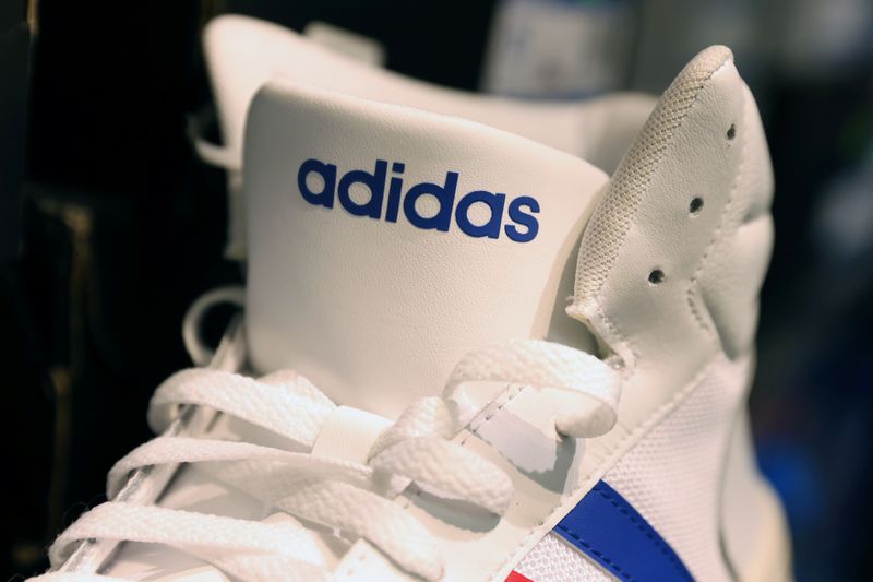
length of the blue adidas lettering at (410, 196) - 5.8cm.
the shoe tongue at (398, 242) span across - 8.0cm.
the shoe tongue at (398, 242) range from camera - 33.1cm.
